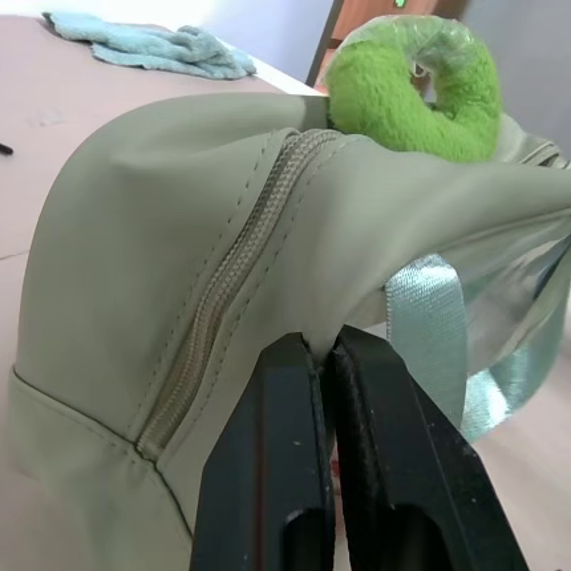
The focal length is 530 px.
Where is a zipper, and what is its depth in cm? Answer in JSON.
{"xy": [300, 149], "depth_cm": 12.1}
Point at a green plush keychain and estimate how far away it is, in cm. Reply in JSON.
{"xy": [373, 100], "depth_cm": 14.7}
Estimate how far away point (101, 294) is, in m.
0.14
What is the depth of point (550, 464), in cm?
29.9
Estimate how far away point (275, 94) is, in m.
0.15
